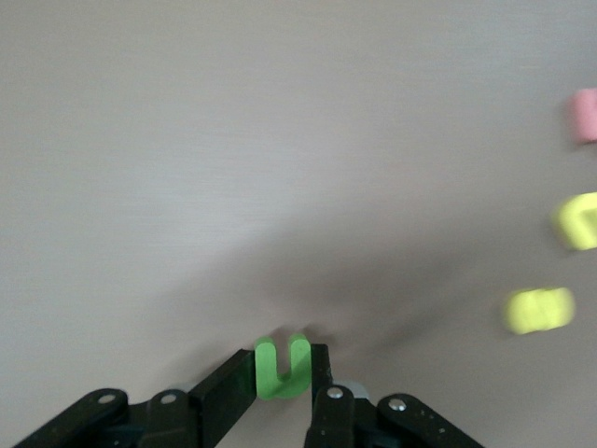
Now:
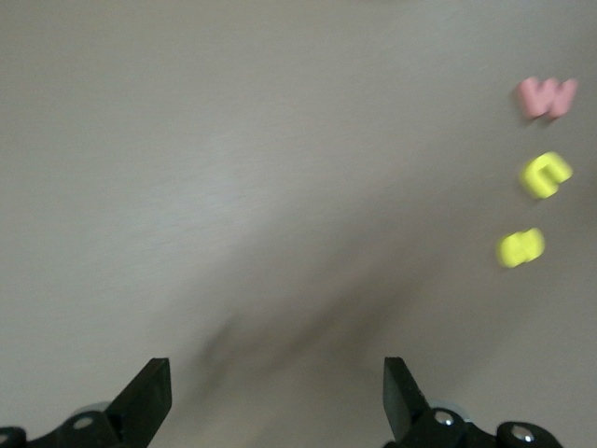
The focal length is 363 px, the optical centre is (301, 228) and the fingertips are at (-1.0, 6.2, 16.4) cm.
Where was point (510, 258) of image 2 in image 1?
[522, 321]
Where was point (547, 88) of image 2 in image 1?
out of view
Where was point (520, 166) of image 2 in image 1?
[557, 203]
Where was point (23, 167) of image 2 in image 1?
out of view
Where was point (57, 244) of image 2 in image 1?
out of view
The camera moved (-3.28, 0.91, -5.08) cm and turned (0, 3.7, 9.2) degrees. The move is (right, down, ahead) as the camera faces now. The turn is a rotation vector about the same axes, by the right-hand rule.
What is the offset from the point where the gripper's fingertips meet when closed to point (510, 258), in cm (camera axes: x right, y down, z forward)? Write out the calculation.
In image 1: (522, 321)
Lens distortion: small
With the camera's turn undone = (522, 321) rotated by (0, -3.7, -9.2) degrees = (503, 284)
Shift in y = 284 - 258 = 26 px
Pixels from centre = 284 - 228 = 56 px
Depth = (focal length * move down - pixels from centre * move ahead) / shift = (363 * 0.91 - 56 * (-5.08)) / 26 = (330.33 - (-284.48)) / 26 = 614.81 / 26 = 23.6 cm
Right of the camera ~ 13.8 cm
Down from the camera ~ 2.0 cm
Offset = (right, down, depth) - fingertips = (13.8, 2.0, 23.6) - (-1.0, 6.2, 16.4) = (14.8, -4.2, 7.2) cm
Between the fingers? no
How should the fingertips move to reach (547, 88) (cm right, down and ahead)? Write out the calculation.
In image 1: out of view, so can't triangulate
Depth by eye ~ 23.3 cm
Right of the camera ~ 16.0 cm
Down from the camera ~ -9.1 cm
Offset = (right, down, depth) - fingertips = (16.0, -9.1, 23.3) - (-1.0, 6.2, 16.4) = (17.0, -15.3, 6.9) cm
Between the fingers? no
